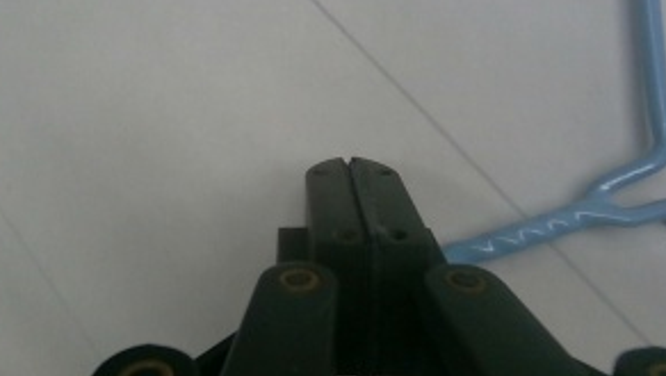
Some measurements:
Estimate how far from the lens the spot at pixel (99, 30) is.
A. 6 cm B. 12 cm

B

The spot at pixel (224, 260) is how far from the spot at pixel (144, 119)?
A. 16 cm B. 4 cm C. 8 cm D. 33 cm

B

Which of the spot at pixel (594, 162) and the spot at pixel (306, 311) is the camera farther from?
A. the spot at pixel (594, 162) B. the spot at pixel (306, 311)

A

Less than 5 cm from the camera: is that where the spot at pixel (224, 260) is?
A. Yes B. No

B

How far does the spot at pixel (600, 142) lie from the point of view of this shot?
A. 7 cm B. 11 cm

B

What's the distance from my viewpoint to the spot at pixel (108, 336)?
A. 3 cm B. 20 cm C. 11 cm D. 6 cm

C

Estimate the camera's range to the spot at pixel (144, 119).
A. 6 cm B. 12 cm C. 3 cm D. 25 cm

B

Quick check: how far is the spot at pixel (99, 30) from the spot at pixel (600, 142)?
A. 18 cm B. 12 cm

B

